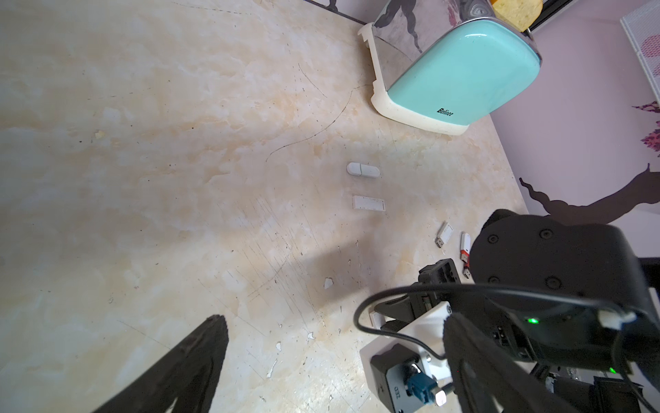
[request] Depth reading at the point at x=499, y=112? I need it in mm. Roughly is fine. Digits only.
[reply] 711
[request] Depth reading at the point at x=408, y=277? I need it in mm. Roughly is fine. Digits only.
[reply] 346
[request] Depth reading at the point at x=242, y=193? I need it in mm. Roughly is fine. Digits only.
[reply] 253
